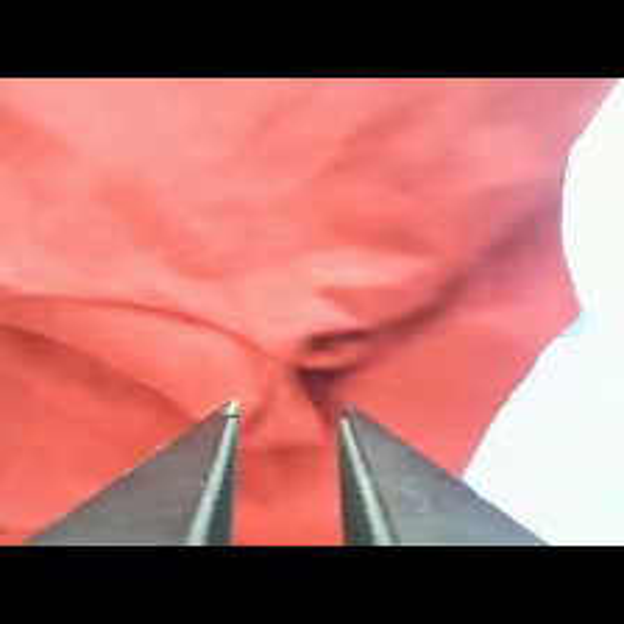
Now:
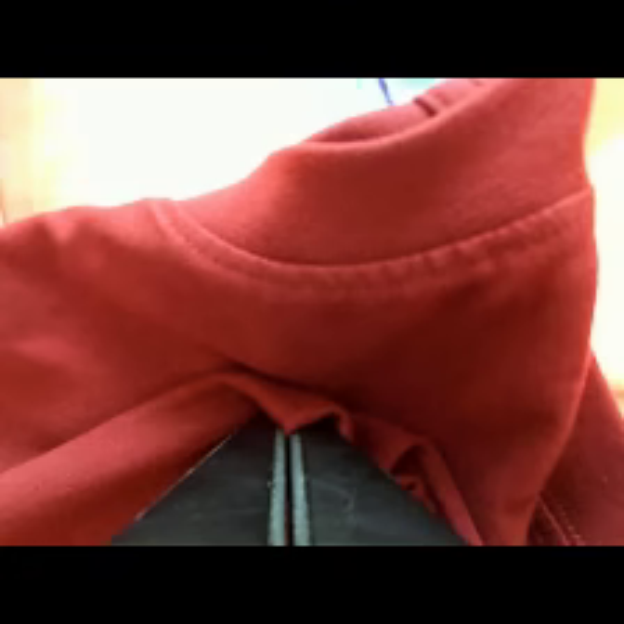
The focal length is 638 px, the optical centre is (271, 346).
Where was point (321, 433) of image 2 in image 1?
on the gripper
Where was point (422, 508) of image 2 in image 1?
on the gripper
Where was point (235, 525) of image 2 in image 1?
on the gripper
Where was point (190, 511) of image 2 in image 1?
on the gripper
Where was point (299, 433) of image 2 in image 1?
on the gripper
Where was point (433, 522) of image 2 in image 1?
on the gripper
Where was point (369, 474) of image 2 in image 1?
on the gripper
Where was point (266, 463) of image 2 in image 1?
on the gripper
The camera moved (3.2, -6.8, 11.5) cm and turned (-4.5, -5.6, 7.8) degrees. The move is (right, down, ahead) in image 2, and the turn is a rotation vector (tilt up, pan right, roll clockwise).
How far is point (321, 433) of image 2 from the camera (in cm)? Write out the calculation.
In image 1: it moves with the camera, so can't triangulate
Depth by eye ≈ 13.7 cm
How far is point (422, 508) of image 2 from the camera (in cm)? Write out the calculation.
In image 1: it moves with the camera, so can't triangulate
Depth by eye ≈ 10.3 cm
